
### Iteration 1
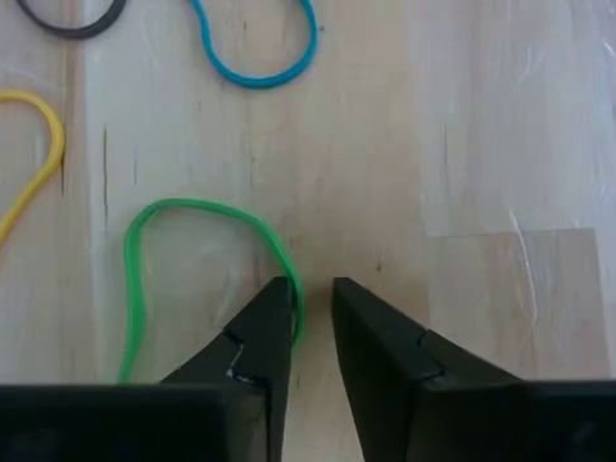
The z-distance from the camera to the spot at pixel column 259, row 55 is 103 millimetres.

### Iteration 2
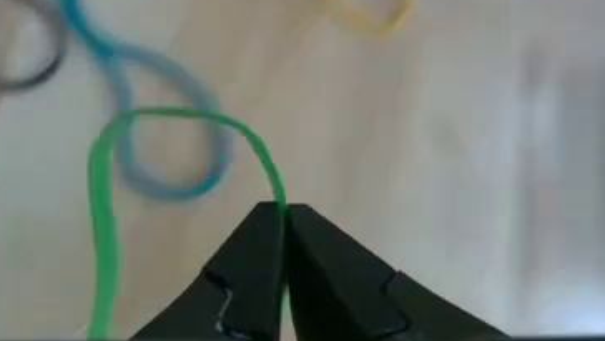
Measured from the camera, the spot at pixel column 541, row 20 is 227 millimetres away.
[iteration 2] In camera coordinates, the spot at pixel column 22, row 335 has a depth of 134 millimetres.
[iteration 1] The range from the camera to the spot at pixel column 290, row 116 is 103 millimetres.
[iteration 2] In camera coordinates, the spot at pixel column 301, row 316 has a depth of 94 millimetres.
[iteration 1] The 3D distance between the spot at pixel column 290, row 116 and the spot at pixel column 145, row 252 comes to 50 millimetres.
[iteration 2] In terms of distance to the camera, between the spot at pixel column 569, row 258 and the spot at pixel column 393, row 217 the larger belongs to the spot at pixel column 569, row 258.
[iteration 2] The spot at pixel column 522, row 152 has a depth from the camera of 212 millimetres.
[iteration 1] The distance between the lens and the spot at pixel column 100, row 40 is 103 millimetres.
